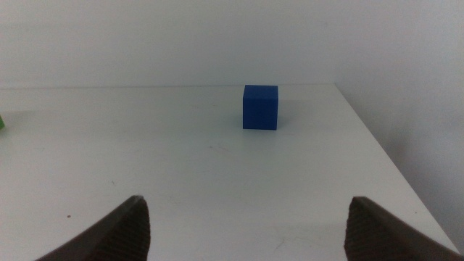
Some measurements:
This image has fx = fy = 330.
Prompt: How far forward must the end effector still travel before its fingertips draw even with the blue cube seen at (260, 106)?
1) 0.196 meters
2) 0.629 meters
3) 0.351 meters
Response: 3)

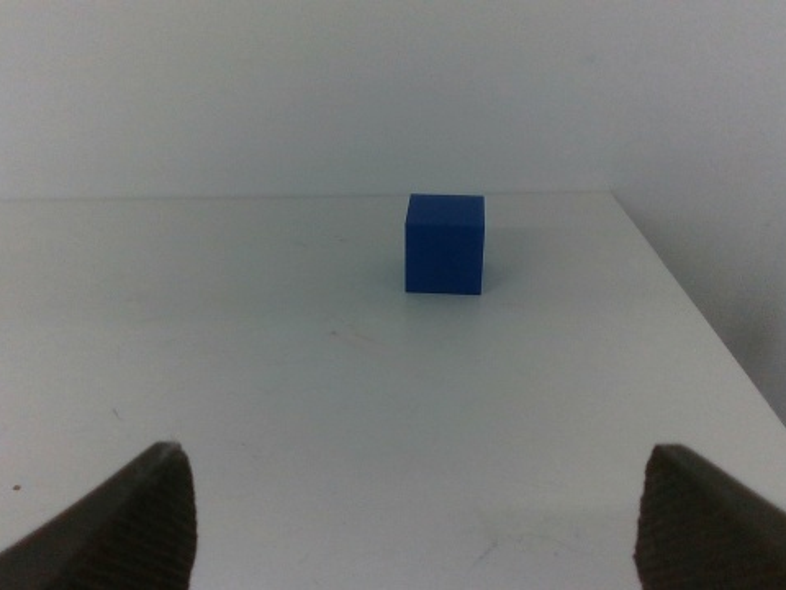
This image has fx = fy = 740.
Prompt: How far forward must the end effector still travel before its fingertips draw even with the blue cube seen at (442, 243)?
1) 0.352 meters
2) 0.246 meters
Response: 1)

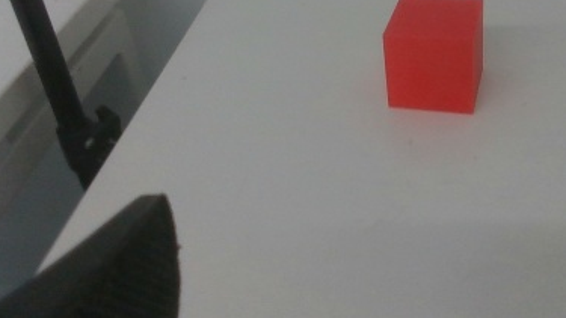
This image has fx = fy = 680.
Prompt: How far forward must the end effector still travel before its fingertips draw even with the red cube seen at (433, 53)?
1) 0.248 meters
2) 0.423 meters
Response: 1)

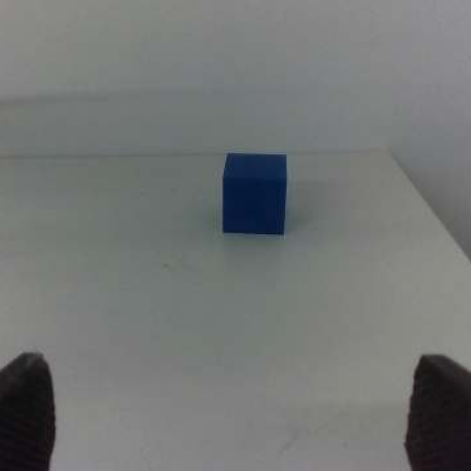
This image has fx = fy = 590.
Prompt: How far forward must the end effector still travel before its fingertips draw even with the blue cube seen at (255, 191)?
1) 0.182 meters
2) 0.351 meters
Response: 2)

